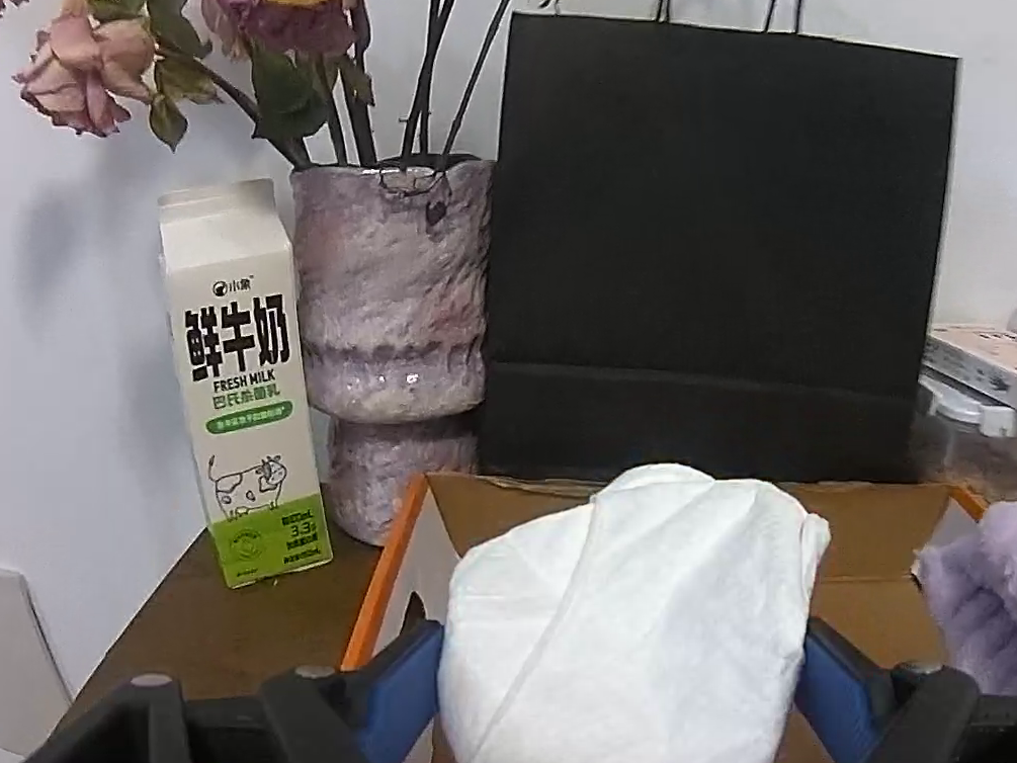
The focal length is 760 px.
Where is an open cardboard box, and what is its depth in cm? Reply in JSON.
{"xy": [870, 555], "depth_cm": 45.4}
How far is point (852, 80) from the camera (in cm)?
35.7
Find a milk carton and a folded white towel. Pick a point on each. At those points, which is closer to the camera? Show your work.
Milk carton: at (248, 383), depth ≈ 37.9 cm
Folded white towel: at (627, 656), depth ≈ 12.5 cm
Depths: 12.5 < 37.9
Answer: folded white towel
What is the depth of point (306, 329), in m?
0.406
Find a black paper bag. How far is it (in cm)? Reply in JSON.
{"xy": [718, 251], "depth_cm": 40.2}
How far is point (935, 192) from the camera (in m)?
0.370
